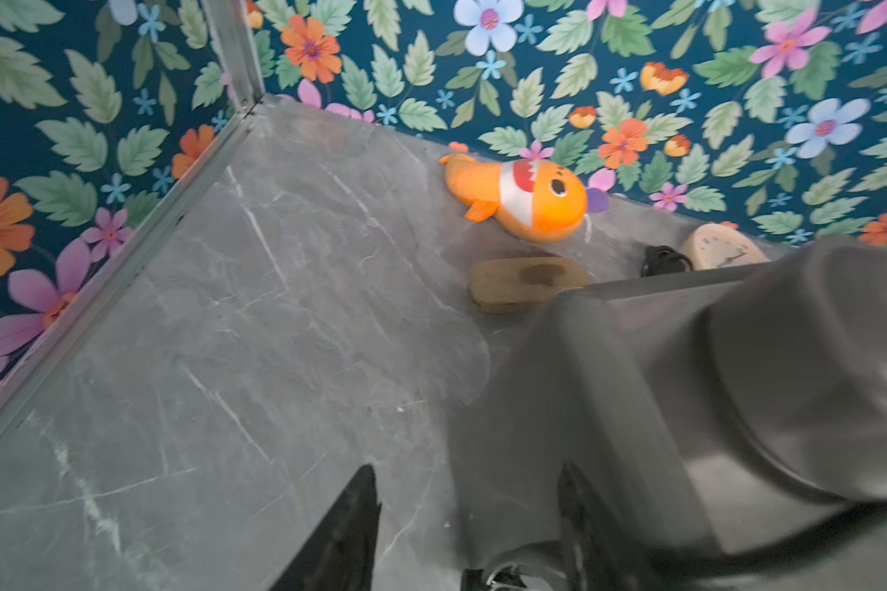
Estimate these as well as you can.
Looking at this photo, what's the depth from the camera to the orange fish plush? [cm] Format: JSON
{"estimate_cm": 46.0}
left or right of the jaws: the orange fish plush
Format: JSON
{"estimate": "right"}
